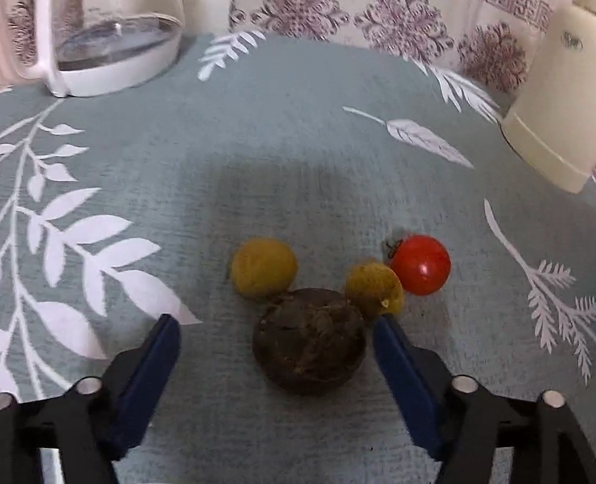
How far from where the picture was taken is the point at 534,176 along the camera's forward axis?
260mm

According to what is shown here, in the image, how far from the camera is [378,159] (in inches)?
8.52

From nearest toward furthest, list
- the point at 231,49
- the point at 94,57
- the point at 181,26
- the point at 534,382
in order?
the point at 534,382
the point at 94,57
the point at 181,26
the point at 231,49

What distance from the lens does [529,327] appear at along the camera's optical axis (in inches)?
5.89

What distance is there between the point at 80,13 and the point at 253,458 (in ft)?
1.87

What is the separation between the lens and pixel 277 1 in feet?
1.14

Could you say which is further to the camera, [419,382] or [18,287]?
[18,287]

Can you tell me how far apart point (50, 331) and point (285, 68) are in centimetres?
29.4

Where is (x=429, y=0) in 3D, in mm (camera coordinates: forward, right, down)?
(343, 191, -332)

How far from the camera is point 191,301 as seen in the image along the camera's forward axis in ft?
0.44

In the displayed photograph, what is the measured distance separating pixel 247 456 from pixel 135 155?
0.18m

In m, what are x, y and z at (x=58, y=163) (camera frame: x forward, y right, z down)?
(0.172, -0.157, -0.051)

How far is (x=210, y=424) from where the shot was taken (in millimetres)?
106

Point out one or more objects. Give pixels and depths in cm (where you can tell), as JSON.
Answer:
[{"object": "cream thermos", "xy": [579, 80]}, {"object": "dark brown wrinkled fruit", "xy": [309, 346], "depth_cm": 11.2}, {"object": "red tomato", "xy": [420, 264], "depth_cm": 14.4}]

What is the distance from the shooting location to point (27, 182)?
15.9cm

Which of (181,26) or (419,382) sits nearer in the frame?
(419,382)

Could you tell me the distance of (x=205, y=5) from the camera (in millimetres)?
381

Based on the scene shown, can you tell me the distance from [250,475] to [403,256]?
0.371ft
